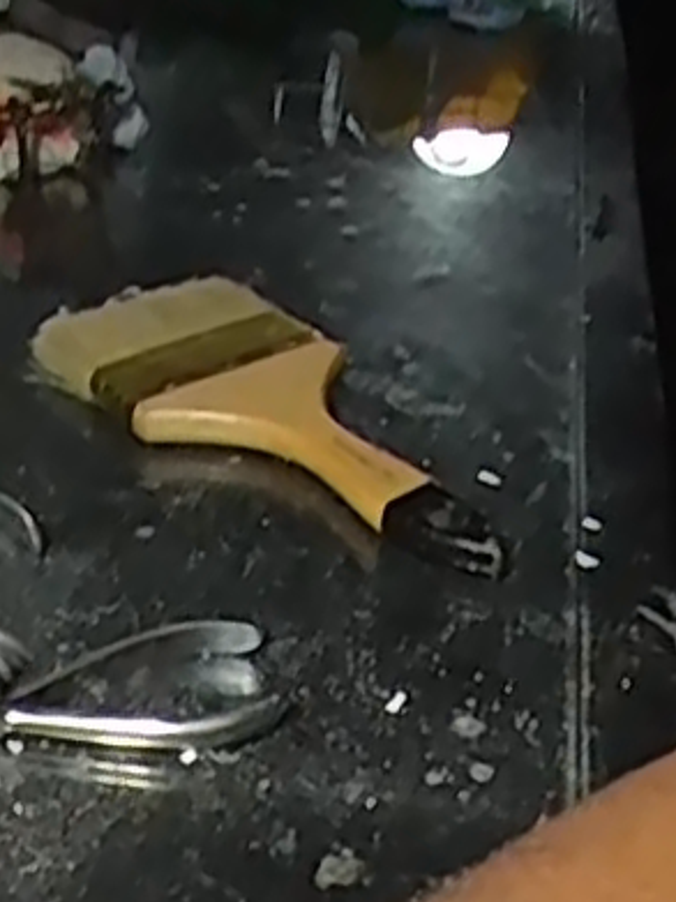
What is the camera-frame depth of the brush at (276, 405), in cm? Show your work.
Edge pixels: (31, 345), (500, 538)
Physical span across the line of sight ~ 19.6 cm
Span in the image = sqrt((500 - 31)**2 + (538 - 345)**2) = 507 px
Focal length ~ 1340 px
Depth = focal length * physical span / span in the image = 1340 * 19.6 / 507 = 51.8 cm
